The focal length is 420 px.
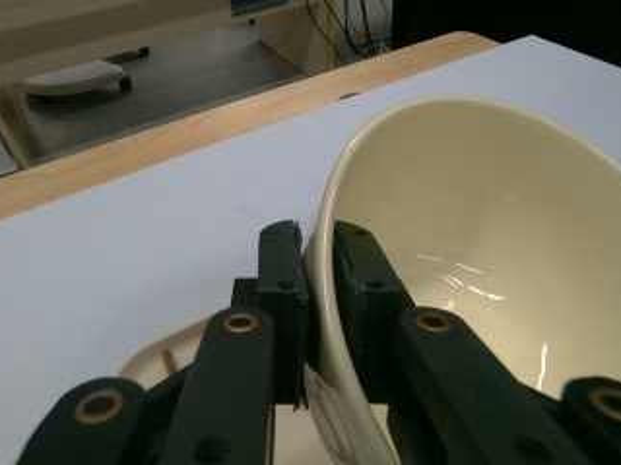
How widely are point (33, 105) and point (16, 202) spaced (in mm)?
1568

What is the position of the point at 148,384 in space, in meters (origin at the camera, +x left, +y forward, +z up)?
(0.088, 0.220, -0.083)

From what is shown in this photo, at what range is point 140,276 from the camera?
0.279 metres

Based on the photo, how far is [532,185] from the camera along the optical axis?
0.430 feet

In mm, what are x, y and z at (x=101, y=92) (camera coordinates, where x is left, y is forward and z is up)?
(863, 1657, 582)

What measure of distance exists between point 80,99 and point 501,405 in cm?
191.6

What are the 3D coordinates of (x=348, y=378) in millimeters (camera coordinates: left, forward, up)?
(-6, 71, -24)

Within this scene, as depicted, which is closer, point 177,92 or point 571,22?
point 571,22

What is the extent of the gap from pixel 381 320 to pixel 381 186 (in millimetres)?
67

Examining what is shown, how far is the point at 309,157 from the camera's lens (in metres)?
0.371

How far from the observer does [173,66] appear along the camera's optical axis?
1803 mm

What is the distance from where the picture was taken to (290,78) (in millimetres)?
1722

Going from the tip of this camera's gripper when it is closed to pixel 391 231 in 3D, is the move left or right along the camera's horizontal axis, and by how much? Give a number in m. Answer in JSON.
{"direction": "right", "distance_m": 0.029}

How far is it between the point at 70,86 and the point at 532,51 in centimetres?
157.1

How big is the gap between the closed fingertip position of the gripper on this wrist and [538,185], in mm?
73

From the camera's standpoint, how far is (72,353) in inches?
9.34

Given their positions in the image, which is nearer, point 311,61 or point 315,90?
point 315,90

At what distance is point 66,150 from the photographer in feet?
4.552

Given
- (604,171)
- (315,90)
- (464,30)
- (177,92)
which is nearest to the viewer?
(604,171)

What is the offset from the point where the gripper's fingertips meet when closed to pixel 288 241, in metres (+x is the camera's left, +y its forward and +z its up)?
(0.004, -0.019, 0.005)

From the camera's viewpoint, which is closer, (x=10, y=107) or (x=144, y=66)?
(x=10, y=107)

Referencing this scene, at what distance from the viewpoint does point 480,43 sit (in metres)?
0.586

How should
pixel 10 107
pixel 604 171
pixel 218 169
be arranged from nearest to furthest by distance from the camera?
1. pixel 604 171
2. pixel 218 169
3. pixel 10 107

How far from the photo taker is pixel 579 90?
45.4 cm

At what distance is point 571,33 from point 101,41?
122.2cm

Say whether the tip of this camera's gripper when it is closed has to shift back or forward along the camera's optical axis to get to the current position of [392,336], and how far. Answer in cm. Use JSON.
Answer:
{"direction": "back", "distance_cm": 4.1}

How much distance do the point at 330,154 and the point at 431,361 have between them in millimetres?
327
